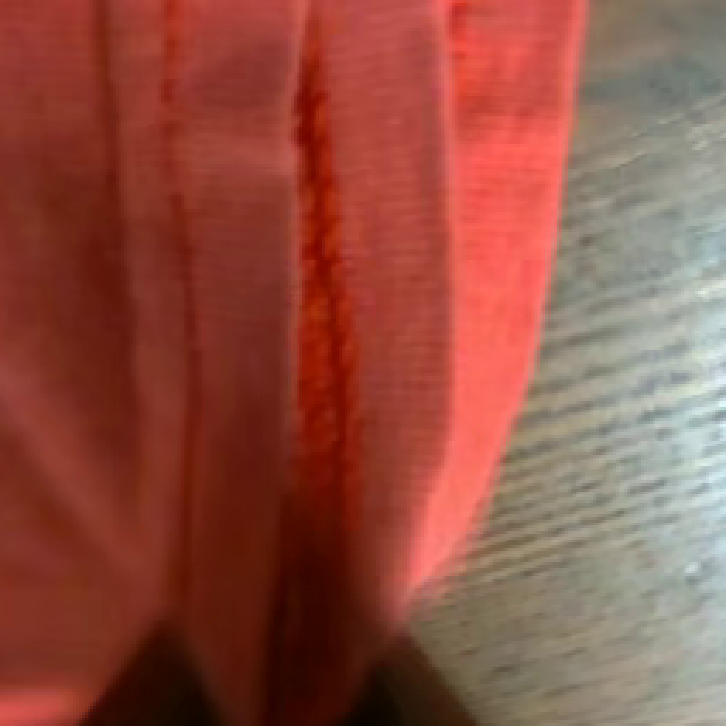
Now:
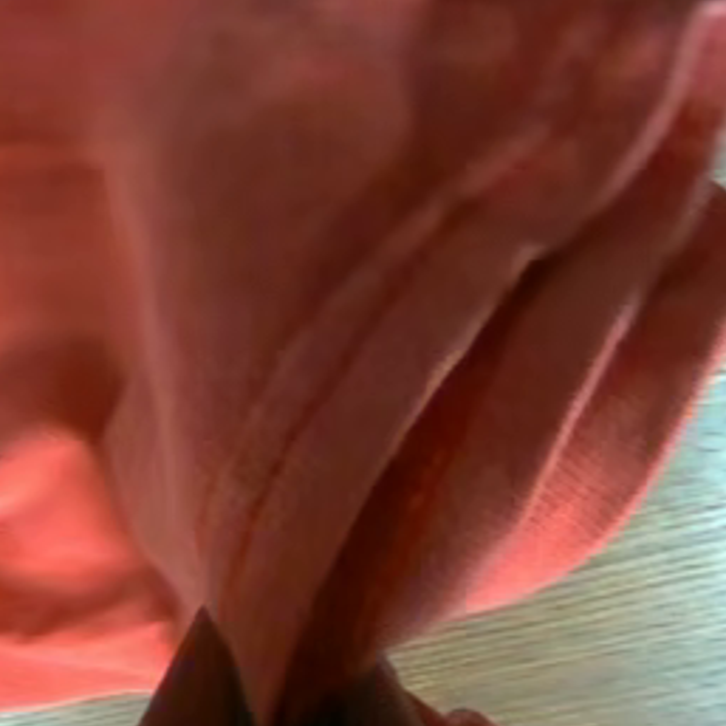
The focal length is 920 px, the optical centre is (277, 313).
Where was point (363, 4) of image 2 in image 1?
out of view
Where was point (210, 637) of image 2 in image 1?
on the gripper
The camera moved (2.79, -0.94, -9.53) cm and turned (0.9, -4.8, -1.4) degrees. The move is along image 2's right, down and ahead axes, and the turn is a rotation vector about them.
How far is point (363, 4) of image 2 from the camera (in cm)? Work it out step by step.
Match in image 1: out of view, so can't triangulate
Depth ≈ 13.0 cm
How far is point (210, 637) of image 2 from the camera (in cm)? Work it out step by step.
Match in image 1: it moves with the camera, so can't triangulate
Depth ≈ 8.2 cm
